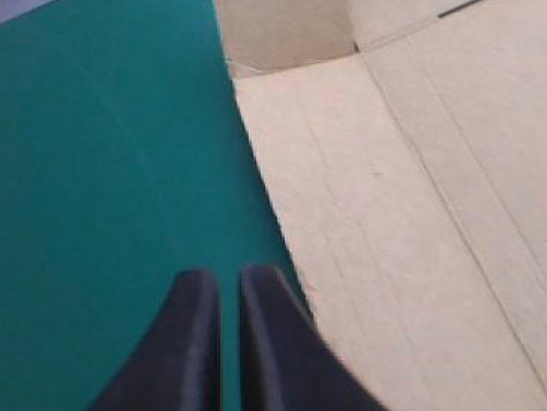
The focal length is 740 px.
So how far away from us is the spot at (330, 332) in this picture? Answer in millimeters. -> Somewhere near 436 millimeters.
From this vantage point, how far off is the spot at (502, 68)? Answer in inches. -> Roughly 19.5 inches.
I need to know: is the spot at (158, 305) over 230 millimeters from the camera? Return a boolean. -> True
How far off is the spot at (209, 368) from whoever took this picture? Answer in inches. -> Depth: 3.7 inches.
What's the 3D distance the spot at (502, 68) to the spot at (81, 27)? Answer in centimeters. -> I get 36.8 centimeters.
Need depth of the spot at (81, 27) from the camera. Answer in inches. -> That's 25.7 inches.
